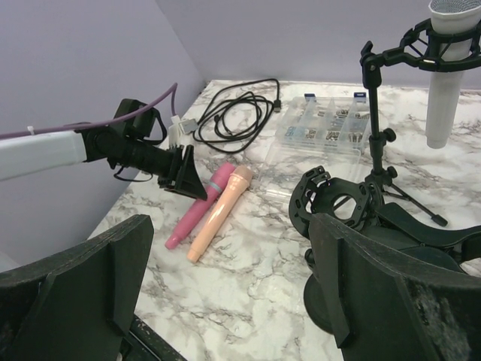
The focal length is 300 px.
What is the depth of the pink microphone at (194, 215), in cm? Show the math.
Actual size ≈ 23.3 cm
Endpoints: (170, 249), (231, 164)
Size in the image = sqrt((231 - 170)^2 + (249 - 164)^2) = 105 px
Depth = focal length * actual size / size in the image = 300 * 23.3 / 105 = 66.6 cm
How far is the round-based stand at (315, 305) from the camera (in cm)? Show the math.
Actual size ≈ 7.7 cm
Endpoints: (308, 279), (321, 328)
Size in the image = sqrt((321 - 308)^2 + (328 - 279)^2) = 51 px
Depth = focal length * actual size / size in the image = 300 * 7.7 / 51 = 45.3 cm
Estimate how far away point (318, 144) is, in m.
0.660
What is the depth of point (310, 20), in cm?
66.4
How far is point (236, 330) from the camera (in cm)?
50.8
